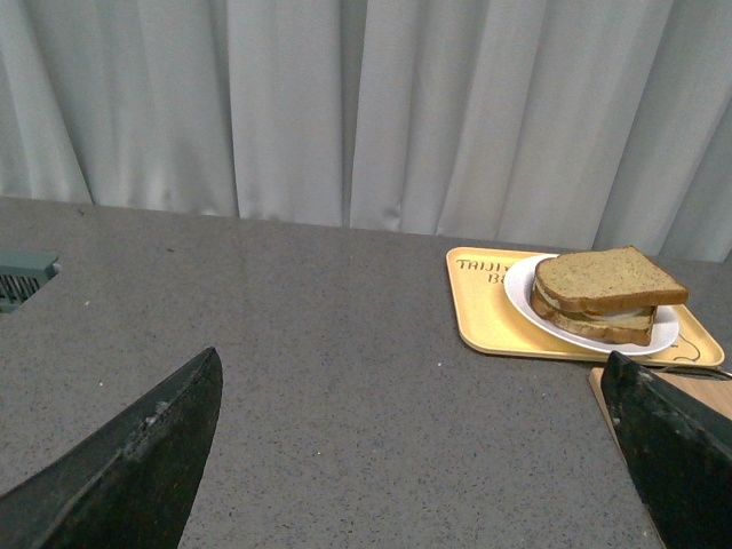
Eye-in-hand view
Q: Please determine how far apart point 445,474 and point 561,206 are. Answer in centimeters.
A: ~49.0 centimetres.
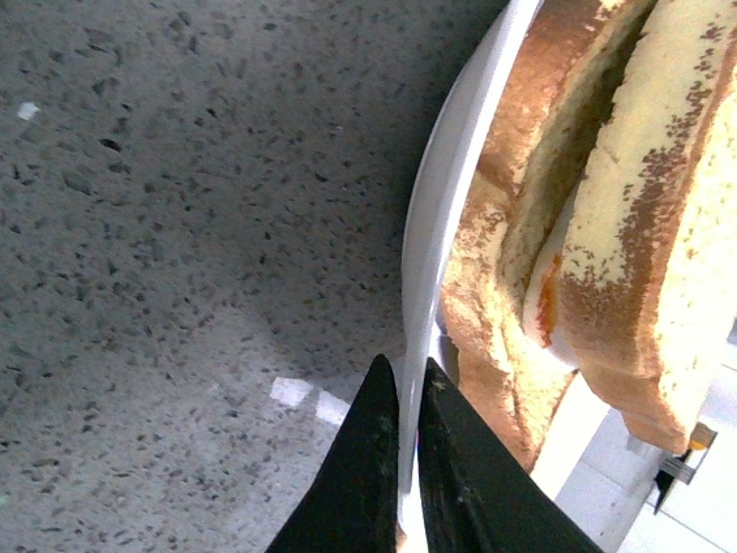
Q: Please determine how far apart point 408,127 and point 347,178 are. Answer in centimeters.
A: ~2.2 centimetres.
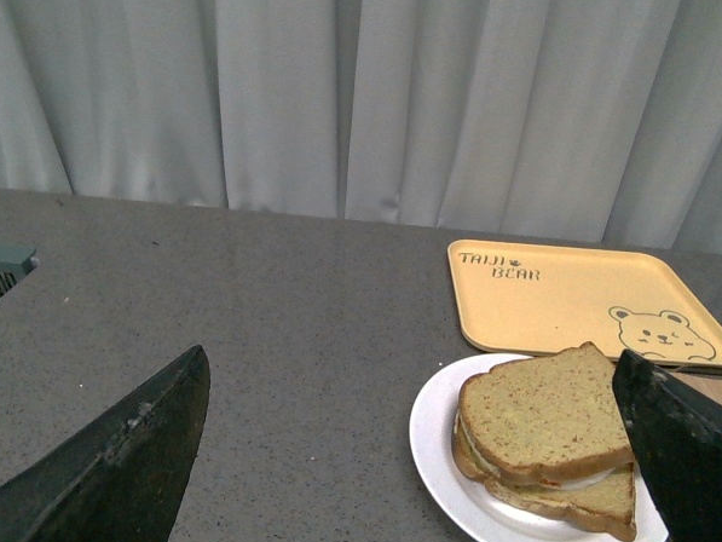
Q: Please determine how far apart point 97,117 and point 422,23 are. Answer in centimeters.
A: ~49.3 centimetres.
